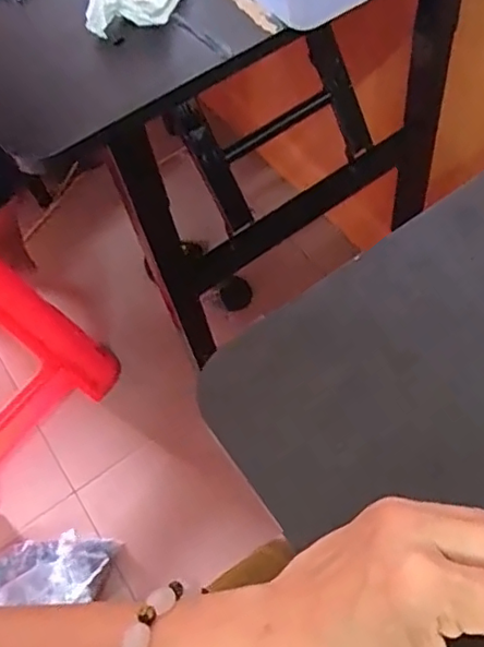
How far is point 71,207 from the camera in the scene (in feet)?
4.319

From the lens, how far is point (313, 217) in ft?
2.223

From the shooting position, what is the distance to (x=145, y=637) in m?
0.270

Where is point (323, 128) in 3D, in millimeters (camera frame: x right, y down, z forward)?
(143, -344, 1089)

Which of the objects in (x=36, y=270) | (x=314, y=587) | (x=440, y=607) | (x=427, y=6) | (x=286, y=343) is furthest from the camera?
(x=36, y=270)

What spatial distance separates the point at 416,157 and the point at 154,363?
0.735 metres

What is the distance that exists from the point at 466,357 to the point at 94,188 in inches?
44.17

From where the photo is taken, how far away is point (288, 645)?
0.757 feet

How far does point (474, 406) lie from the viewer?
0.308m

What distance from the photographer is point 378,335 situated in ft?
1.072

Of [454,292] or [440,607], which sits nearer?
[440,607]

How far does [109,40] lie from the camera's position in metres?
0.486

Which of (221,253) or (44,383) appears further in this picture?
(44,383)

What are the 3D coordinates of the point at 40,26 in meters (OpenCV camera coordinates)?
(-0.185, -0.275, 0.586)

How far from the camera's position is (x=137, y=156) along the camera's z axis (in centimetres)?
48.6

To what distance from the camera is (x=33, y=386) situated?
98.6 centimetres

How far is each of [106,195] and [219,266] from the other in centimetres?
74.2

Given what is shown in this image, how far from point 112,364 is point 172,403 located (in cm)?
18.8

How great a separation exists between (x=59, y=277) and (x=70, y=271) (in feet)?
0.084

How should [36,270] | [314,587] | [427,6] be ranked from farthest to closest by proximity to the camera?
[36,270]
[427,6]
[314,587]

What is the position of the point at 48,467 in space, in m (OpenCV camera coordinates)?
(-0.307, 0.228, 1.033)

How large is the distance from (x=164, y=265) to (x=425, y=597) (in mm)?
471

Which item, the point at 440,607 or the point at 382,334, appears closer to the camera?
the point at 440,607
